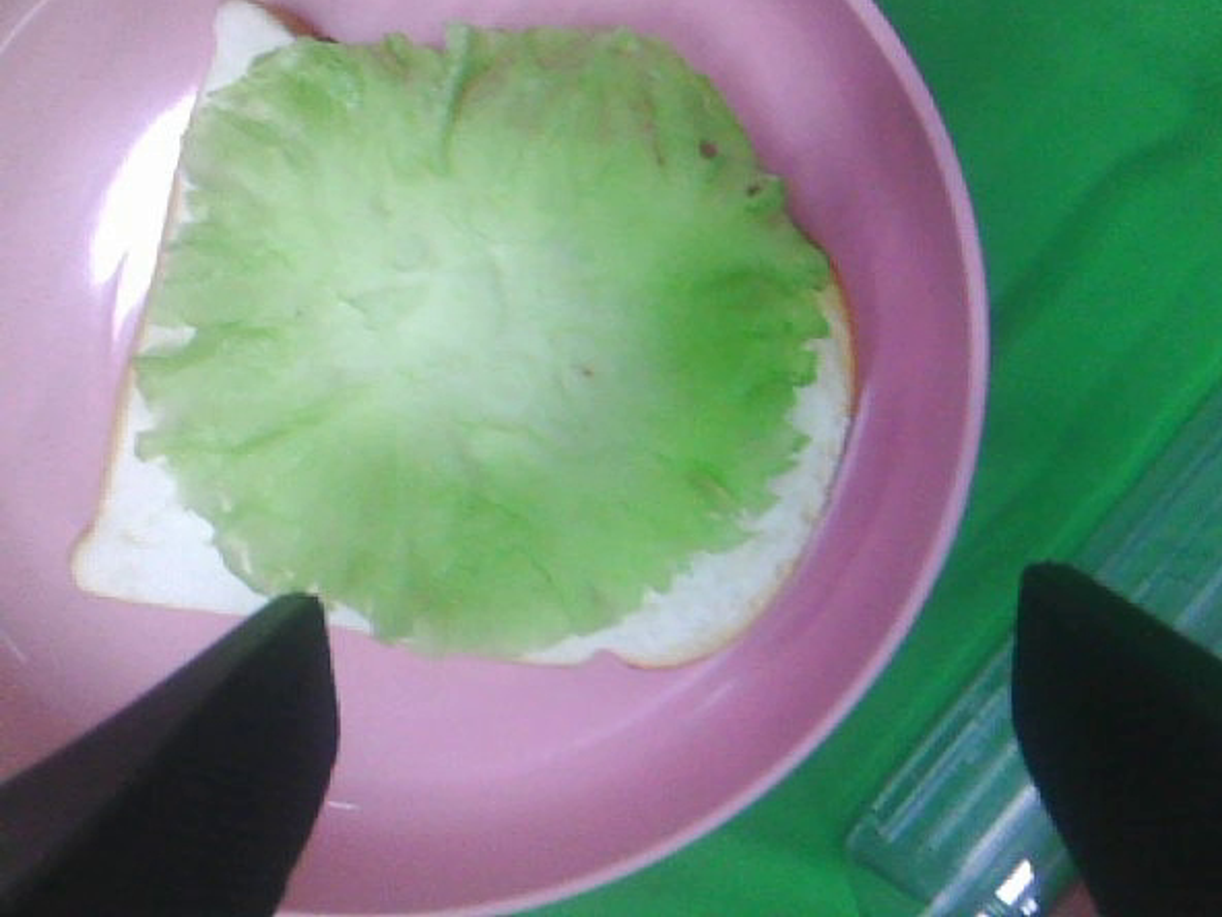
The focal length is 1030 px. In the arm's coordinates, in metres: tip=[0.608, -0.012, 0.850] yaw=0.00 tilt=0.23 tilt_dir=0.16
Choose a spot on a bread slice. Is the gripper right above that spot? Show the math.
Bread slice: at (149, 550)
Where the gripper would land: (561, 422)
Gap right in the picture ≈ -0.073 m
Gap up in the picture ≈ -0.021 m
Picture right, in the arm's axes = (cos(yaw), sin(yaw)) = (cos(0.00), sin(0.00)) = (1.000, 0.000)
Picture up, in the arm's axes = (-sin(yaw), cos(yaw)) = (0.000, 1.000)
Move = gap right × picture right + gap up × picture up = -0.073 × (1.000, 0.000) + (-0.021) × (0.000, 1.000) = (-0.073, -0.021) m
Goal = tip + move = (0.608, -0.012) + (-0.073, -0.021) = (0.535, -0.033) m
Distance to move = √((-0.073)² + (-0.021)²) = 0.076 m
Lined up (within 0.02 m)? 0.076 ≥ 0.02, so no
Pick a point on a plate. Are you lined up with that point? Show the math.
Plate: at (498, 787)
Where the gripper would land: (561, 422)
Gap right in the picture ≈ -0.014 m
Gap up in the picture ≈ -0.086 m
Picture right, in the arm's axes = (cos(yaw), sin(yaw)) = (cos(0.00), sin(0.00)) = (1.000, 0.000)
Picture up, in the arm's axes = (-sin(yaw), cos(yaw)) = (0.000, 1.000)
Move = gap right × picture right + gap up × picture up = -0.014 × (1.000, 0.000) + (-0.086) × (0.000, 1.000) = (-0.014, -0.086) m
Goal = tip + move = (0.608, -0.012) + (-0.014, -0.086) = (0.594, -0.098) m
Distance to move = √((-0.014)² + (-0.086)²) = 0.087 m
Lined up (within 0.02 m)? 0.087 ≥ 0.02, so no
